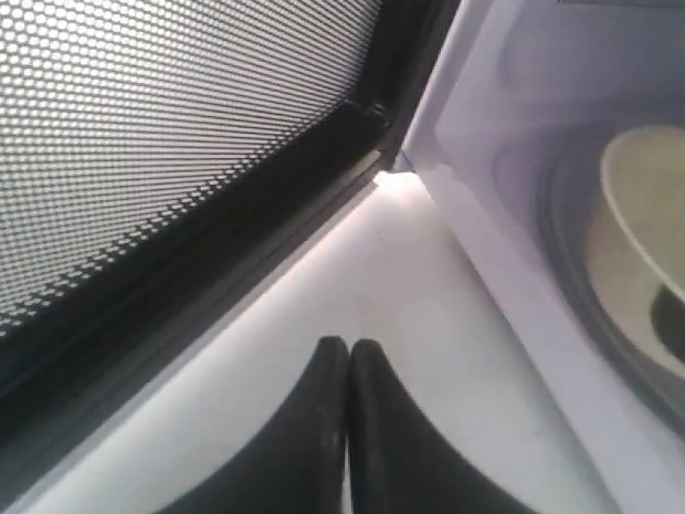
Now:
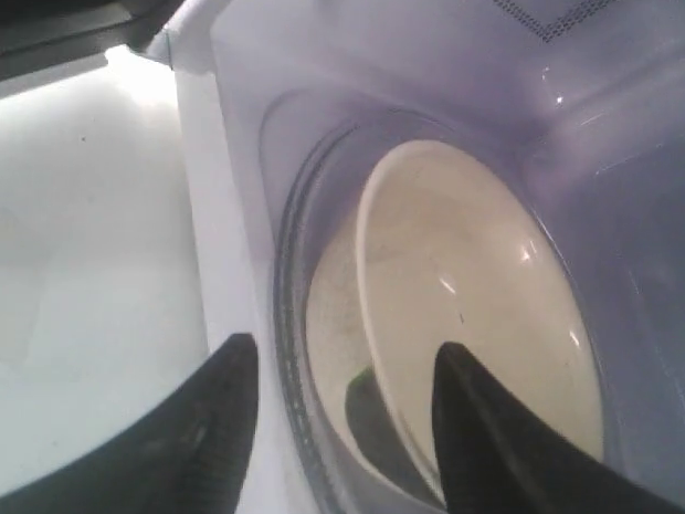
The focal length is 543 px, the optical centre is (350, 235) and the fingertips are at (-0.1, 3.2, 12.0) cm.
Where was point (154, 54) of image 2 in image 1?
[399, 169]
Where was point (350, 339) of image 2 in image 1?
[637, 275]
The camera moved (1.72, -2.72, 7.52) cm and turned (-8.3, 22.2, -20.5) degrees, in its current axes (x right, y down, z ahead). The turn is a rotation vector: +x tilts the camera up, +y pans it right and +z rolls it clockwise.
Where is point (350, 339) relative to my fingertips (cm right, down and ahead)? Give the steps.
Same point in image 1: (637, 275)
Lens distortion: small
Without the rotation = (637, 275) rotated by (8.3, -22.2, 20.5) degrees = (392, 249)
Parallax in y = 249 - 339 = -90 px
Pixels from centre = 249 - 235 = 14 px
Depth = (focal length · move down - pixels from centre · move ahead) / parallax = (543 · (-2.72) - 14 · 7.52) / (-90) = (-1476.96 - 105.28) / (-90) = -1582.24 / (-90) = 17.6 cm
Right of the camera = (x - centre x) · depth / focal length = (350 - 350) · 17.6 / 543 = 0.0 cm
Down from the camera = (y - centre y) · depth / focal length = (339 - 235) · 17.6 / 543 = 3.4 cm
From the fingertips = (right, down, depth) - fingertips = (0.0, 3.4, 17.6) - (-0.1, 3.2, 12.0) = (0.1, 0.2, 5.6) cm
Between the fingers? no
